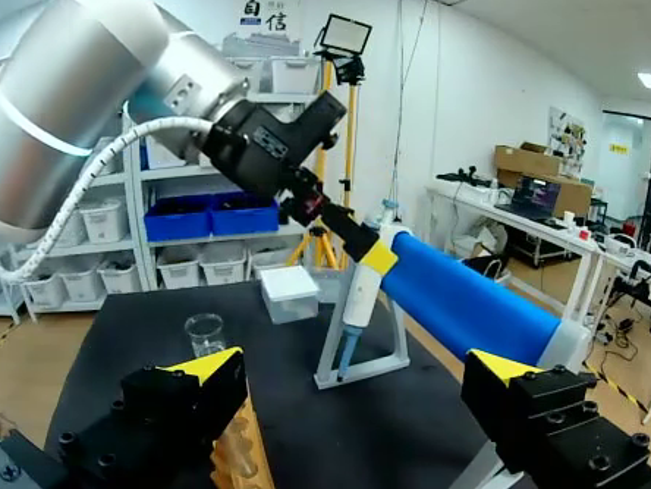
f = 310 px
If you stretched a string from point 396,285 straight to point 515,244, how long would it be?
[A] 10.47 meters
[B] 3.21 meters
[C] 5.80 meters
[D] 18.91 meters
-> B
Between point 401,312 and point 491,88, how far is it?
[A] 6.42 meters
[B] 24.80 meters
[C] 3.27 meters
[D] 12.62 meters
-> C
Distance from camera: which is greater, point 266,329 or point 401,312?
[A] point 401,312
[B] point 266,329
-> B
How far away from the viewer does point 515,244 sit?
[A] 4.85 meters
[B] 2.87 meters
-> B
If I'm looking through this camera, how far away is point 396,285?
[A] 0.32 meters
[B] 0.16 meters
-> A
